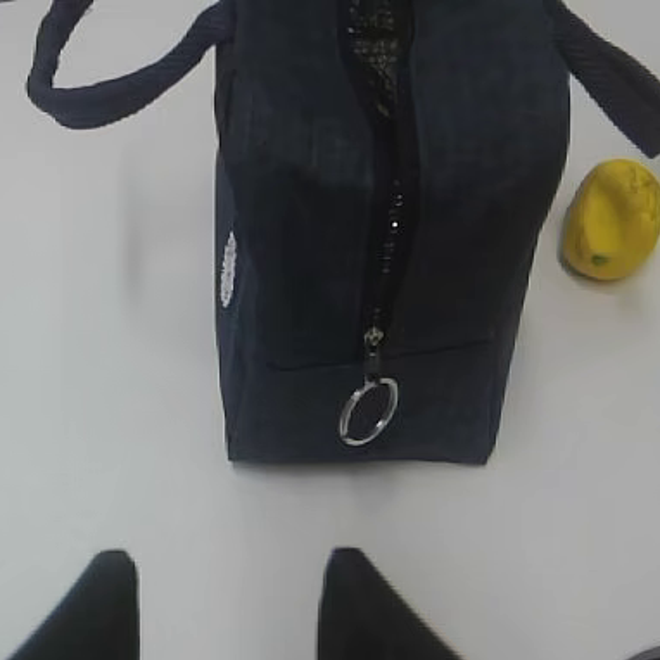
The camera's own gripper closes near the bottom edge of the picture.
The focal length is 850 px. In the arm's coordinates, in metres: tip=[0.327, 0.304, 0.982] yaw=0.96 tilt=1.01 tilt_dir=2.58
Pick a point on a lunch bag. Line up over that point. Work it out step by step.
Lunch bag: pixel (393, 225)
Where the gripper would land: below the picture
Offset right in the picture: about 0.050 m
Offset up in the picture: about 0.169 m
Picture right, in the arm's axes = (cos(yaw), sin(yaw)) = (cos(0.96), sin(0.96)) = (0.574, 0.819)
Picture up, in the arm's axes = (-sin(yaw), cos(yaw)) = (-0.819, 0.574)
Move = offset right * picture right + offset up * picture up = 0.050 * (0.574, 0.819) + 0.169 * (-0.819, 0.574) = (-0.110, 0.138) m
Goal = tip + move = (0.327, 0.304) + (-0.110, 0.138) = (0.217, 0.442) m
Distance to move = sqrt((-0.110)^2 + 0.138^2) = 0.176 m
Lined up before moving (within 0.02 m)? 0.176 >= 0.02, so no
